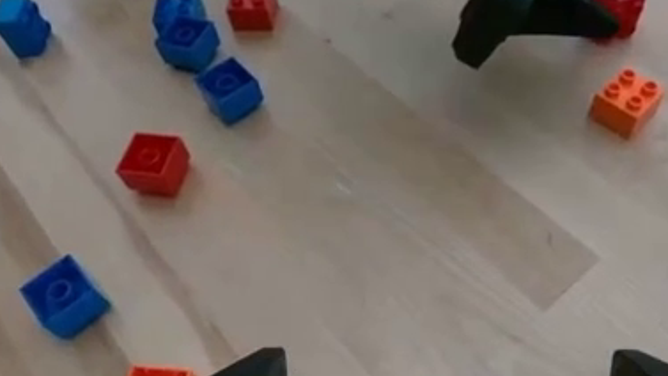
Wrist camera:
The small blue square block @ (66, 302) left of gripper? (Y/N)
Y
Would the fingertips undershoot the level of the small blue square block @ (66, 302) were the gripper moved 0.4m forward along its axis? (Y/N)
N
